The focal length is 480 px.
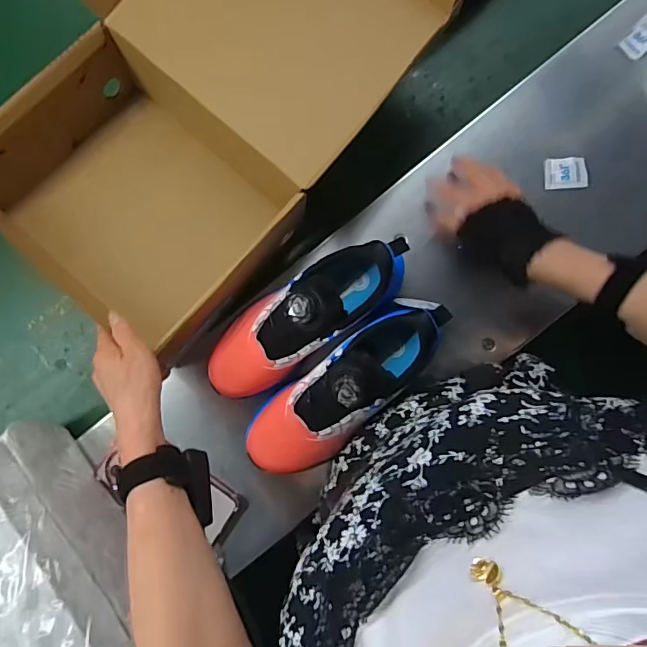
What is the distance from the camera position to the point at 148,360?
43.4cm

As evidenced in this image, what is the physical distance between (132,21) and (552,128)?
1.657ft

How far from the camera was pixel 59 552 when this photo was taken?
1.526 feet

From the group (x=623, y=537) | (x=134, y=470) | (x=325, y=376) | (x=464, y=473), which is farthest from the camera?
(x=325, y=376)

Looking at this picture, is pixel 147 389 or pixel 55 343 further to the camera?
pixel 55 343

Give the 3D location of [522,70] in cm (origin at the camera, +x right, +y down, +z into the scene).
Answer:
(23.9, -30.5, 57.2)

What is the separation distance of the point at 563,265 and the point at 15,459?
562 mm

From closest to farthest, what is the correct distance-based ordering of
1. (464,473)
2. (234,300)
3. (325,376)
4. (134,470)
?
1. (464,473)
2. (134,470)
3. (325,376)
4. (234,300)

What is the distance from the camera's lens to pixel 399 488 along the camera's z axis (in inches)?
11.28

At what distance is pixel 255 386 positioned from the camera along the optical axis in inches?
19.99

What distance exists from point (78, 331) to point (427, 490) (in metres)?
0.508

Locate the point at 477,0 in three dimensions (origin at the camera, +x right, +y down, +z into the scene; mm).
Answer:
(194, -407, 593)

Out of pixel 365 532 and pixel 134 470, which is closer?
pixel 365 532

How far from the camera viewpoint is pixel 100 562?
0.492 meters

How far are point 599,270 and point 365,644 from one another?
0.345m

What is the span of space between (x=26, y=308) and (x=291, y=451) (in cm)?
40.3

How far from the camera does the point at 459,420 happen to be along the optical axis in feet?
0.976

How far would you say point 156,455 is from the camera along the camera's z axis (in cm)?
40.1

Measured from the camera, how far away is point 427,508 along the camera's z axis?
262 mm

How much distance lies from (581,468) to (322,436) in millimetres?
288

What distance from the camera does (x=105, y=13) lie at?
0.502 metres

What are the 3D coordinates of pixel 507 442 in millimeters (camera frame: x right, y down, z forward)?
(98, 63, 266)
